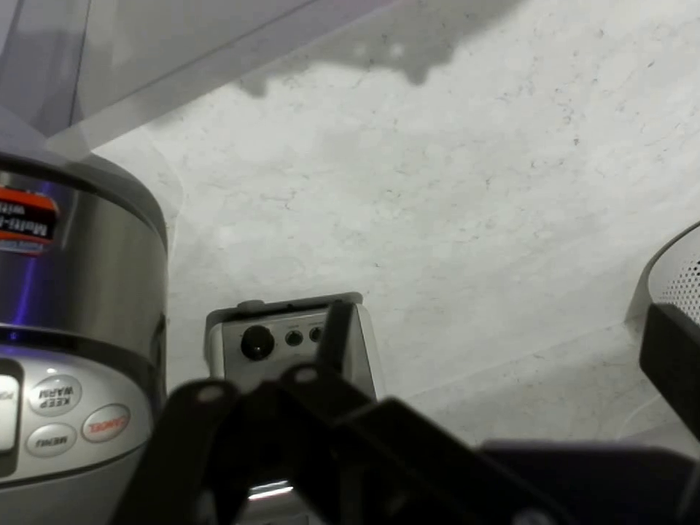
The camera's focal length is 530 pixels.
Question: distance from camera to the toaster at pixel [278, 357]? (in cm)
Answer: 49.6 centimeters

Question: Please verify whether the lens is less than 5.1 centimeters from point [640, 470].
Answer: no

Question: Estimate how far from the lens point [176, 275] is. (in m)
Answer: 0.476 meters

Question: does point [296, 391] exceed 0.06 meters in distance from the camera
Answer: yes

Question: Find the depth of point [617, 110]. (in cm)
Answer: 39.3 centimeters

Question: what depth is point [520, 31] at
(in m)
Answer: 0.323 meters

